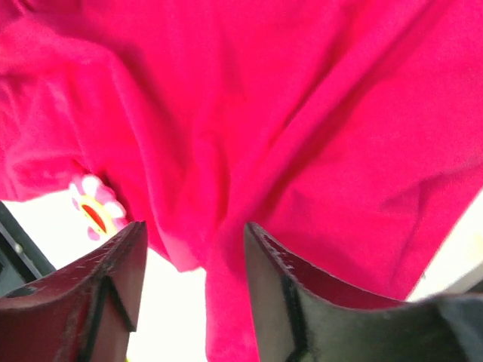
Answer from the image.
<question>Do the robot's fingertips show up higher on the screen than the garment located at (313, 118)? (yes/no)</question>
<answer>No.</answer>
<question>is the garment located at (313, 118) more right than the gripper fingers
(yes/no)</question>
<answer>yes</answer>
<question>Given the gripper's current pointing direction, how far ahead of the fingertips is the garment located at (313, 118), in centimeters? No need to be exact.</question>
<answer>Close to 6 centimeters.</answer>
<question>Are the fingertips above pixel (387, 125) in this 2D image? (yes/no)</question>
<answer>No.</answer>
